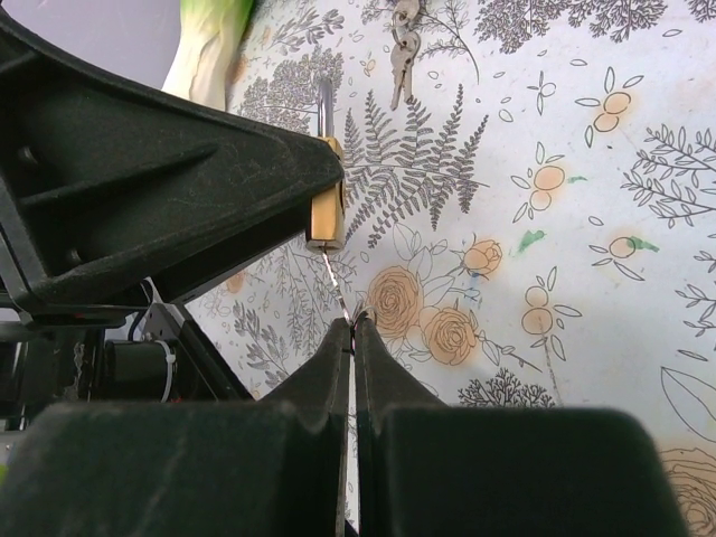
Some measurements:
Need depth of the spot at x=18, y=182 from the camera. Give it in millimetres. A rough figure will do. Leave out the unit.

106

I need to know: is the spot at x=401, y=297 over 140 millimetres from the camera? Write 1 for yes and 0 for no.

1

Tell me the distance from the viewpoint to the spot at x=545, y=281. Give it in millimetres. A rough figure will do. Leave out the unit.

179

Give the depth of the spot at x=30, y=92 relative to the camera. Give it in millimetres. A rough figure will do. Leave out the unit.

117

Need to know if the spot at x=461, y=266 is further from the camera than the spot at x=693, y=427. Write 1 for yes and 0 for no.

1

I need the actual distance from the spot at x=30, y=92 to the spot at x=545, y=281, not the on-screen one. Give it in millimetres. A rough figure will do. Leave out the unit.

183

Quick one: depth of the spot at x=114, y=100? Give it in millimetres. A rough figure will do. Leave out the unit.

120

